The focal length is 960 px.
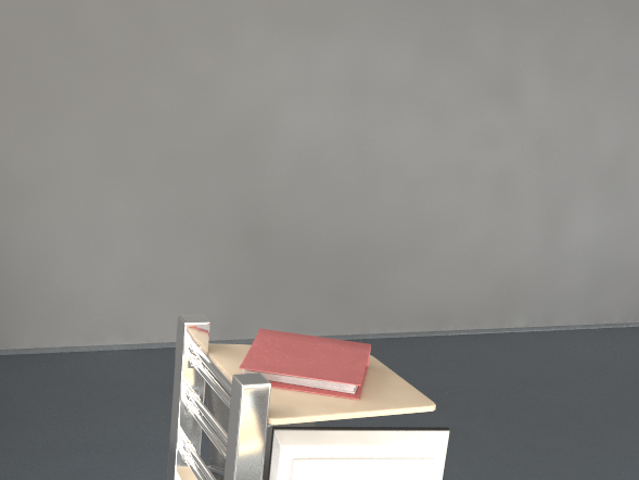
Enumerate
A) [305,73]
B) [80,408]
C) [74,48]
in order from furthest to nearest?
[305,73], [74,48], [80,408]

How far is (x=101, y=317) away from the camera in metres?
6.86

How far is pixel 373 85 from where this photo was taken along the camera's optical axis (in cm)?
729

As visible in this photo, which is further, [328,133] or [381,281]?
[381,281]

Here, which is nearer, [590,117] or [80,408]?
[80,408]

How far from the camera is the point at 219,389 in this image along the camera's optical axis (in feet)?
8.19

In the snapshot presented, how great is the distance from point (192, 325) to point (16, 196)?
13.6 ft

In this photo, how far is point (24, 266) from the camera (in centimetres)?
655

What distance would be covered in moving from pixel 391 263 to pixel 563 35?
2341mm

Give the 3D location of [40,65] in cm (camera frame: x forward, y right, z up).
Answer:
(630, -177, 110)

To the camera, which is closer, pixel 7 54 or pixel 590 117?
pixel 7 54

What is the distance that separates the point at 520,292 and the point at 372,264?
4.98 ft

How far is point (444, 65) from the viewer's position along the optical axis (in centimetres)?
749

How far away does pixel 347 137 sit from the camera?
730 cm

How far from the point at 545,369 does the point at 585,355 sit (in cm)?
65

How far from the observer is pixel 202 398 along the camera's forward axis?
108 inches

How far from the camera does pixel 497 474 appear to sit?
5512mm

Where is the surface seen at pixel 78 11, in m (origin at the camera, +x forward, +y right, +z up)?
(6.32, -1.53, 1.45)

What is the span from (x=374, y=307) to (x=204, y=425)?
205 inches

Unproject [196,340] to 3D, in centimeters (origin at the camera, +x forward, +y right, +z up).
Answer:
(269, -34, -28)

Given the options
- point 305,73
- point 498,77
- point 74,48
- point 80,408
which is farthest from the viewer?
point 498,77

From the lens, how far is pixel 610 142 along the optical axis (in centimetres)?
835

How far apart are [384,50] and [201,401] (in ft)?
16.5
